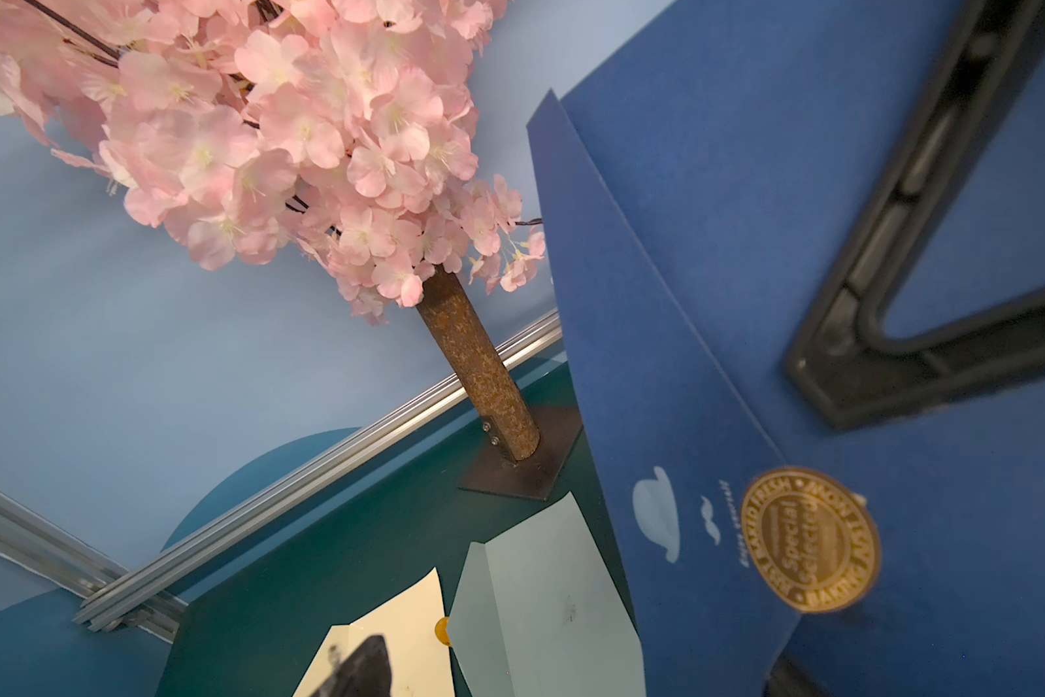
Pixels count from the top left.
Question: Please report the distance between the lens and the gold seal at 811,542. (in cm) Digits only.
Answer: 7.1

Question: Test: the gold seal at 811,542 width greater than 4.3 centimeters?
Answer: no

